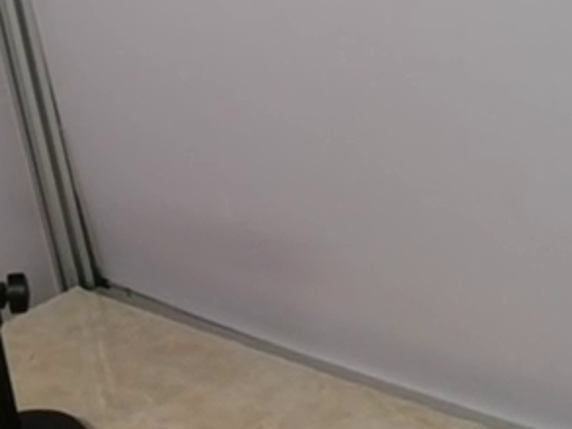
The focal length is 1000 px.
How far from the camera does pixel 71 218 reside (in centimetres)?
105.1

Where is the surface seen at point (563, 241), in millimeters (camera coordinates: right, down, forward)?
(181, 18, 645)

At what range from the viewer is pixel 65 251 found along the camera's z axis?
105.9 centimetres

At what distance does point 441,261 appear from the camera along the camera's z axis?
72.5 cm

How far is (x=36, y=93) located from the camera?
992 mm

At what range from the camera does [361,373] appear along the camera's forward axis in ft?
2.677

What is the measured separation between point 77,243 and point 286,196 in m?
0.337

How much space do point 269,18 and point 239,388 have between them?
0.958 ft

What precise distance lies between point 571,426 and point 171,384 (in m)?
0.321

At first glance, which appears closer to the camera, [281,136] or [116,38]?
[281,136]

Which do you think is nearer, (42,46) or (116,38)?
(116,38)

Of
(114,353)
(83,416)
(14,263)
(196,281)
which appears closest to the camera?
(83,416)

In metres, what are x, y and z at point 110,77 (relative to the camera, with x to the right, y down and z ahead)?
(-0.164, -0.129, 0.921)

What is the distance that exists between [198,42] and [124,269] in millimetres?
312

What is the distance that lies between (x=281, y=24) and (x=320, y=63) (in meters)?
0.045

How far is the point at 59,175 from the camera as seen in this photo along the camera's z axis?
1.031 metres

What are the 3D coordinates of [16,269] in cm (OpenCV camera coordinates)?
(-28.5, 5.8, 103.3)

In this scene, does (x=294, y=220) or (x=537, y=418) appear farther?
(x=294, y=220)

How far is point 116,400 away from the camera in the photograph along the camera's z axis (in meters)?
0.803

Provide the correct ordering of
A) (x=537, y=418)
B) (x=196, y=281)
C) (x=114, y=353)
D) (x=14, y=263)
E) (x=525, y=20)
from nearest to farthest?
(x=525, y=20) → (x=537, y=418) → (x=114, y=353) → (x=196, y=281) → (x=14, y=263)

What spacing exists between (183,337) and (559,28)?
1.489 ft

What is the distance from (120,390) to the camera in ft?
2.670

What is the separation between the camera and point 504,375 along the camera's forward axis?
72.4 cm
